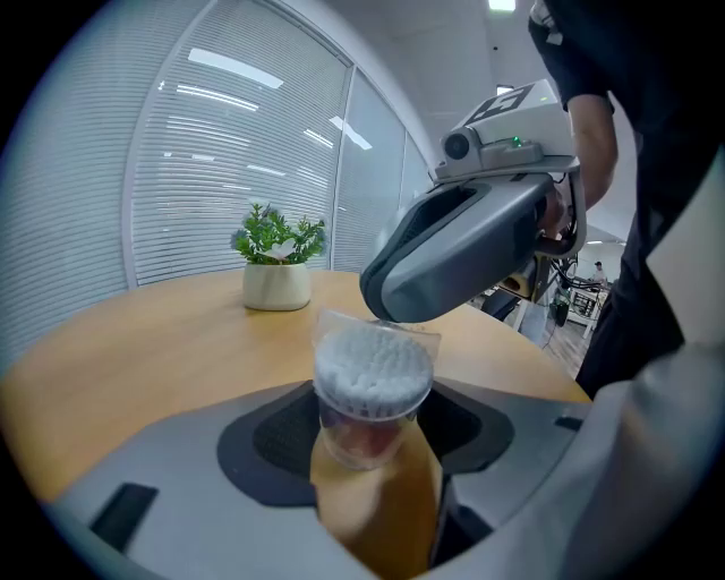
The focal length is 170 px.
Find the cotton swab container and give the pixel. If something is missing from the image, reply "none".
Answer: (372,373)
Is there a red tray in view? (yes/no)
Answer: no
